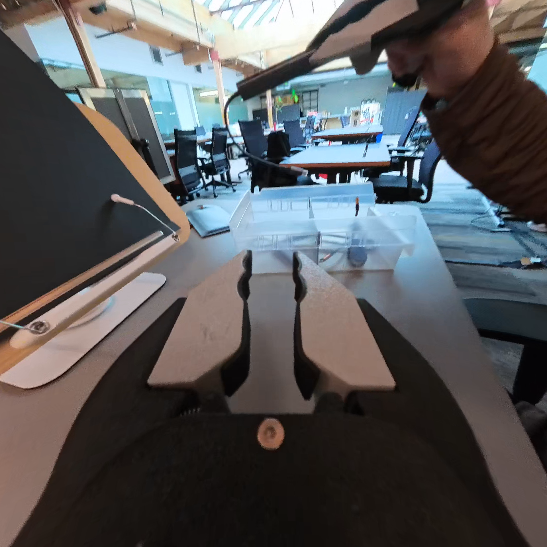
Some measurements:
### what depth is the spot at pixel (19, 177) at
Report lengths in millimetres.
About 238 mm.

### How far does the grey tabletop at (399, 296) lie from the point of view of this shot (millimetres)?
The camera is 338 mm from the grey tabletop at (399, 296).

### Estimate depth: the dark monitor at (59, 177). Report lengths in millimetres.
Maybe 268 mm.

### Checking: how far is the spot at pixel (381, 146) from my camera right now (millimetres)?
Roughly 2130 mm from the viewpoint.

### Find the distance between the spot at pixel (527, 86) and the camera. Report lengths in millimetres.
That's 262 mm.

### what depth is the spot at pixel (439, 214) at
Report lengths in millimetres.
About 2551 mm.

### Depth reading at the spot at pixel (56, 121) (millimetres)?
289 mm, roughly.

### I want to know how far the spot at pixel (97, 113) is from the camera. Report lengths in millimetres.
It's about 340 mm away.

